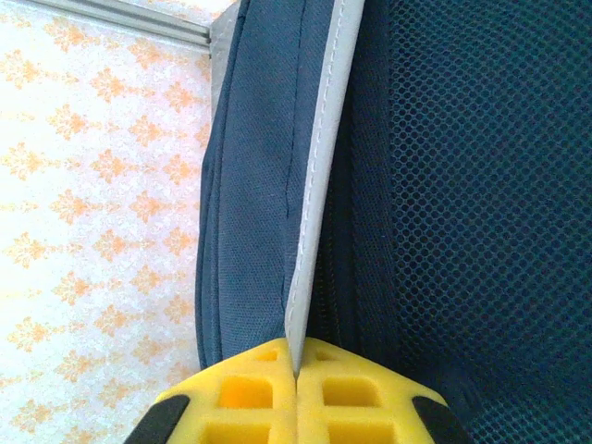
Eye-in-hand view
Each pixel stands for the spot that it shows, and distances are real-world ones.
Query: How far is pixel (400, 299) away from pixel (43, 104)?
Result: 27.1 inches.
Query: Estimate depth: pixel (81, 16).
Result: 23.3 inches.
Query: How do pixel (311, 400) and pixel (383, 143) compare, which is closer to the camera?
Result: Pixel (311, 400).
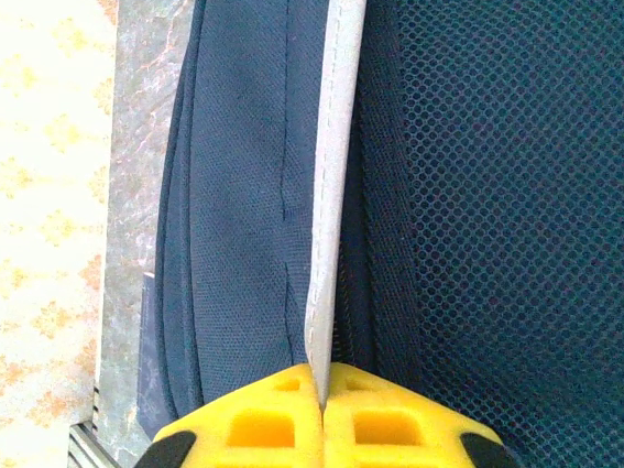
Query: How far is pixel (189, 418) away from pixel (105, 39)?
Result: 29.7 inches.
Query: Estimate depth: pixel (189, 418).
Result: 2.7 inches.
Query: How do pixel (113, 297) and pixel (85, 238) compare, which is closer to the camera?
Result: Pixel (113, 297).
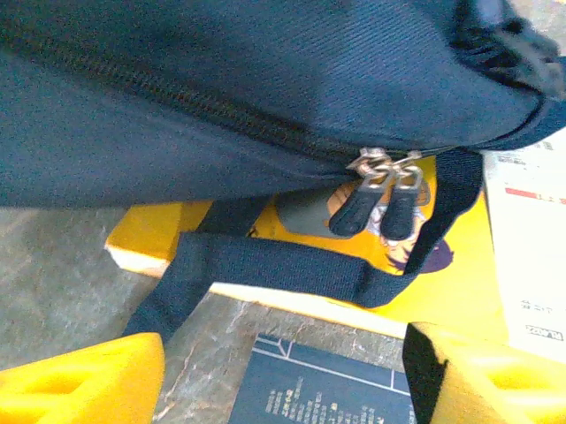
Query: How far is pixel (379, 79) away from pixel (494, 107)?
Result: 2.4 inches.
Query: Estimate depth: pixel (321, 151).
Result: 4.4 inches.
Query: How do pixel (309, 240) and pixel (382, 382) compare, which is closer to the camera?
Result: Pixel (382, 382).
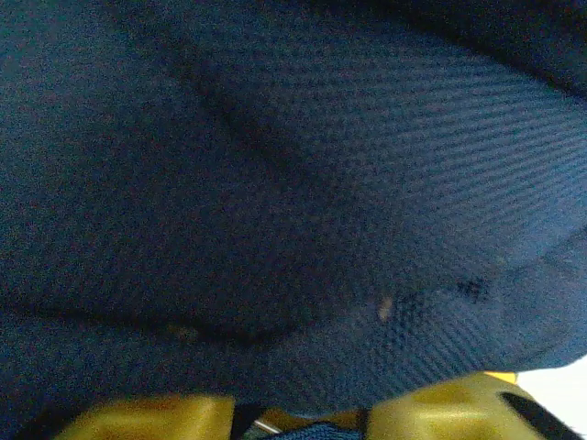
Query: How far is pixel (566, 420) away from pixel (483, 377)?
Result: 5.0 inches.
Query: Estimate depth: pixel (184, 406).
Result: 2.4 inches.
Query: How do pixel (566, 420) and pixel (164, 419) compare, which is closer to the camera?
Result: Pixel (164, 419).
